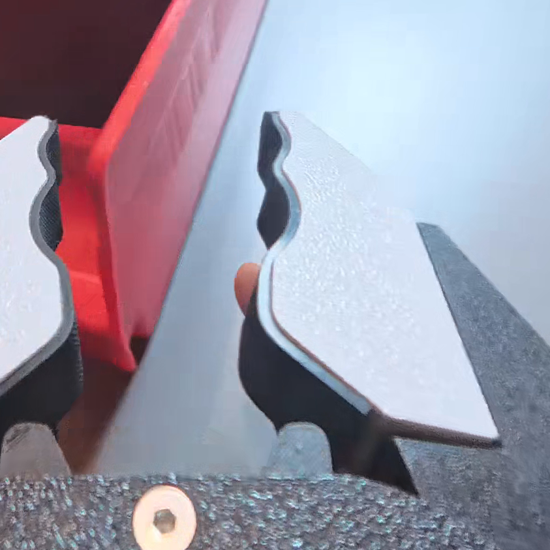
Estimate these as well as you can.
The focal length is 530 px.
The camera depth at point (259,21) is 10.7 inches.
Between point (422,405) and point (168,96), the greater distance from the camera belongs to point (168,96).
As for point (436,434) and the red bin located at (169,104), the farther away is the red bin located at (169,104).
